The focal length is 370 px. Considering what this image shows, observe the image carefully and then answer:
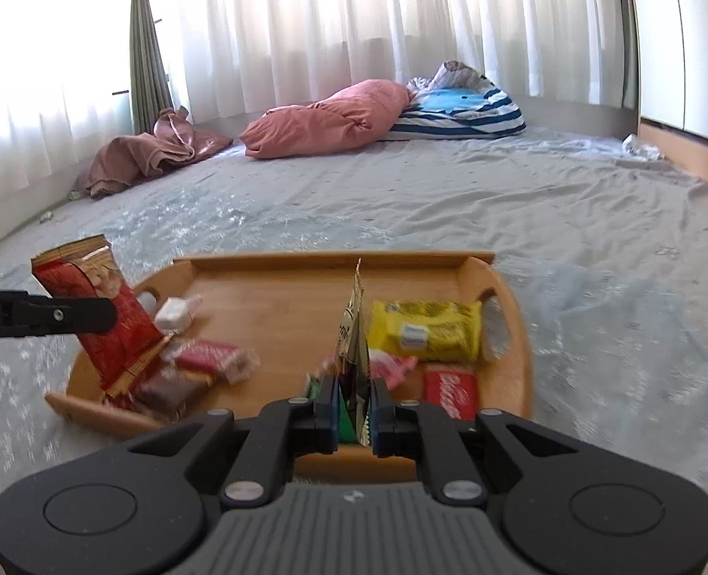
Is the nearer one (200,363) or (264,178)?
(200,363)

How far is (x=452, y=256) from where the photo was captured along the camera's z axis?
37.7cm

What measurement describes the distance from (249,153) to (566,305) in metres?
1.05

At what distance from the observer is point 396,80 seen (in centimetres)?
142.9

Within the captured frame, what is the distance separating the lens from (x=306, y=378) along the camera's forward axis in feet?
0.86

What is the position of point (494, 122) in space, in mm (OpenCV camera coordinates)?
(469, -553, 1106)

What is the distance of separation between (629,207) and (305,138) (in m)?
0.87

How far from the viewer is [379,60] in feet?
4.62

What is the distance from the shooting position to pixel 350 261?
0.40 m

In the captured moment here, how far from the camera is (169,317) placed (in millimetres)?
313

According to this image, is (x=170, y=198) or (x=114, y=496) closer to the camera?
(x=114, y=496)

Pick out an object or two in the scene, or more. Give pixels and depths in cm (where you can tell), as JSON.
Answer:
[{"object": "bed", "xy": [610, 215], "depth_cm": 50.2}, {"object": "thin gold sachet", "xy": [355, 326]}, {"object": "wooden tray", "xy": [515, 296]}, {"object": "yellow packet", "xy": [425, 331], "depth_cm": 26.9}]

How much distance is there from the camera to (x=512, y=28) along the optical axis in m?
1.20

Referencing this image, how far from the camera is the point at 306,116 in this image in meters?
1.05

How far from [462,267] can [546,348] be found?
0.14 meters

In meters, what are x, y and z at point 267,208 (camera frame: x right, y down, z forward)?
(-0.148, -0.136, 0.622)

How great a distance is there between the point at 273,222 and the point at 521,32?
4.725 feet

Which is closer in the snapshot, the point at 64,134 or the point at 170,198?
the point at 170,198
